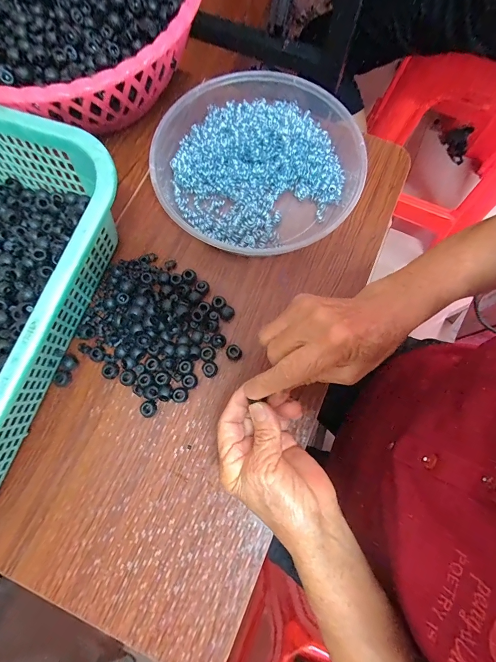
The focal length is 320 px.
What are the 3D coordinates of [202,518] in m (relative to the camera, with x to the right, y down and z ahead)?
(-0.042, 0.171, 0.294)

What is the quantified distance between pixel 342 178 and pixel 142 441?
14.02 inches

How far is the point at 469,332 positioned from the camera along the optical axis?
26.78 inches

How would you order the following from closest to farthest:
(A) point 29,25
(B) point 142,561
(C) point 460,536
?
(C) point 460,536 → (B) point 142,561 → (A) point 29,25

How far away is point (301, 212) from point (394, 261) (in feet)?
2.52

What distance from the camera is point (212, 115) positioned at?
15.13 inches

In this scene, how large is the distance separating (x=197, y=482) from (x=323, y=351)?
0.18 meters

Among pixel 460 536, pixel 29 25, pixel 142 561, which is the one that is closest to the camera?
pixel 460 536

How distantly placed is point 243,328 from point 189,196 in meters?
0.17

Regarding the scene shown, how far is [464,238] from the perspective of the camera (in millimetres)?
293

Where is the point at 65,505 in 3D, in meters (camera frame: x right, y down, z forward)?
(-0.170, 0.162, 0.299)

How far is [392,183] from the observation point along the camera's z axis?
38.1 centimetres

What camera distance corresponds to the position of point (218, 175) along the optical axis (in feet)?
1.19

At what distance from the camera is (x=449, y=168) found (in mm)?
1107

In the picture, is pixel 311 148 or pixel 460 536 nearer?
pixel 460 536

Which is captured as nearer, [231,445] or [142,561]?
[231,445]

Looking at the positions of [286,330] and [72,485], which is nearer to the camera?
[286,330]

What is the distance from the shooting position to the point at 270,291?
1.153ft

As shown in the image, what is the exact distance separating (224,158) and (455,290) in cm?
27.0

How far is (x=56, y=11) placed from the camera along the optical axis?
0.35 metres

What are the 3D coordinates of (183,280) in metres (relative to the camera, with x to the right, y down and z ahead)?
(-0.069, -0.053, 0.340)

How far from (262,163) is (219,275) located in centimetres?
13.4

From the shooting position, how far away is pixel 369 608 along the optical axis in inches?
9.32
